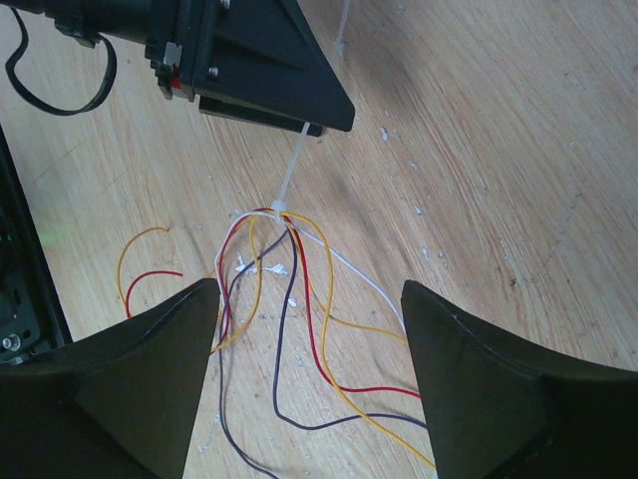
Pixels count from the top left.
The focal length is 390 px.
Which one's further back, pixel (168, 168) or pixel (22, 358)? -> Pixel (22, 358), by depth.
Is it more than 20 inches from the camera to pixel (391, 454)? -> No
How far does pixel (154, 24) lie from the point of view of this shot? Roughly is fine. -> The depth is 6 inches.
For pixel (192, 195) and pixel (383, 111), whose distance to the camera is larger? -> Pixel (192, 195) is the farther one.
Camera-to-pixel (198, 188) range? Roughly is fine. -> 12 inches, roughly.
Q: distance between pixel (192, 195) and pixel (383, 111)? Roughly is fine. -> It's about 6 inches.
